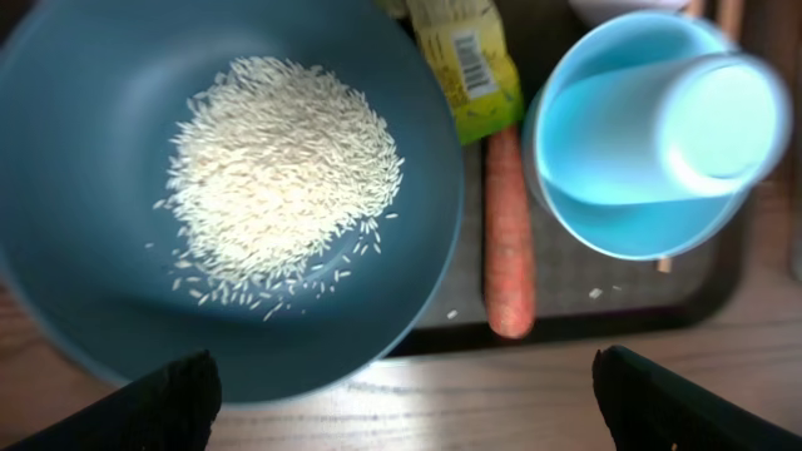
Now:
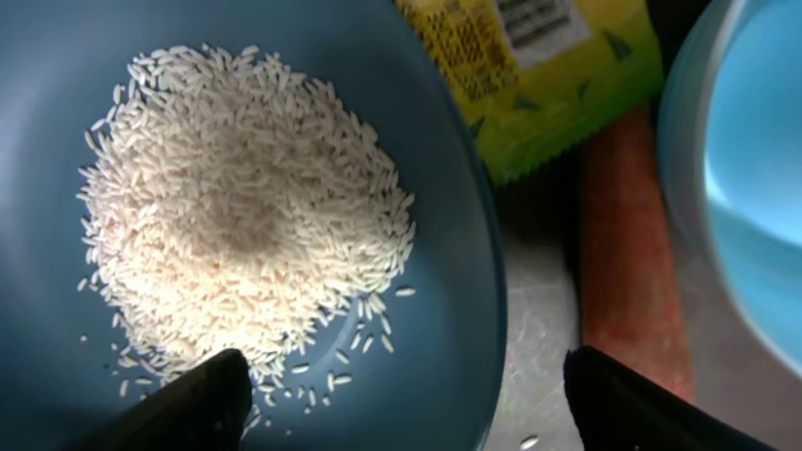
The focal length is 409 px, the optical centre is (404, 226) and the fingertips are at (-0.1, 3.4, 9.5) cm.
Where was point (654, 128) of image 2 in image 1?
[520, 134]
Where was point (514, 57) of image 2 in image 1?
[467, 93]
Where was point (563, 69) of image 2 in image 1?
[486, 101]
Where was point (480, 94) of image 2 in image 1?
[455, 106]
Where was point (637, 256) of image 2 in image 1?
[511, 193]
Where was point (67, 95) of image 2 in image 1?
[180, 74]
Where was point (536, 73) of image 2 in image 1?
[476, 101]
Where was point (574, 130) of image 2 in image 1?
[489, 128]
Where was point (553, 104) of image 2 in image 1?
[482, 115]
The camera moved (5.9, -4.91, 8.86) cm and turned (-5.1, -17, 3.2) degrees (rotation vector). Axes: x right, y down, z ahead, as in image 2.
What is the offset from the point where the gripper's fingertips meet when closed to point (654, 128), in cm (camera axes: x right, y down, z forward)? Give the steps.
Match in image 1: (520, 134)
Lens distortion: small
Corrected for the turn = (520, 134) rotated by (5.1, 17, -3.2) degrees = (666, 67)
Disparity in y = 67 − 128 = -61 px
Pixels from centre = 67 − 226 = -159 px
Depth = (focal length × move down − pixels from centre × move ahead) ÷ disparity = (409 × (-4.91) − (-159) × 8.86) ÷ (-61) = (-2008.19 − (-1408.74)) ÷ (-61) = -599.45 ÷ (-61) = 9.8 cm
Right of the camera = (x − centre x) × depth ÷ focal length = (654 − 404) × 9.8 ÷ 409 = 6.0 cm
Down from the camera = (y − centre y) × depth ÷ focal length = (128 − 226) × 9.8 ÷ 409 = -2.3 cm
From the fingertips = (right, down, depth) − fingertips = (6.0, -2.3, 9.8) − (-0.1, 3.4, 9.5) = (6.1, -5.7, 0.3) cm
Would the fingertips close on that exact spot? no
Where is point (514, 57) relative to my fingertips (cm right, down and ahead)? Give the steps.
Match in image 1: (467, 93)
Lens distortion: small
Corrected for the turn = (467, 93) rotated by (5.1, 17, -3.2) degrees = (596, 28)
Disparity in x = 596 − 514 = 82 px
Pixels from centre = 596 − 404 = 192 px
Depth = (focal length × move right − pixels from centre × move ahead) ÷ disparity = (409 × 5.9 − 192 × 8.86) ÷ 82 = (2413.1 − 1701.12) ÷ 82 = 711.98 ÷ 82 = 8.7 cm
Right of the camera = (x − centre x) × depth ÷ focal length = (514 − 404) × 8.7 ÷ 409 = 2.3 cm
Down from the camera = (y − centre y) × depth ÷ focal length = (57 − 226) × 8.7 ÷ 409 = -3.6 cm
From the fingertips = (right, down, depth) − fingertips = (2.3, -3.6, 8.7) − (-0.1, 3.4, 9.5) = (2.4, -7.0, -0.8) cm
Would the fingertips close on that exact spot? no
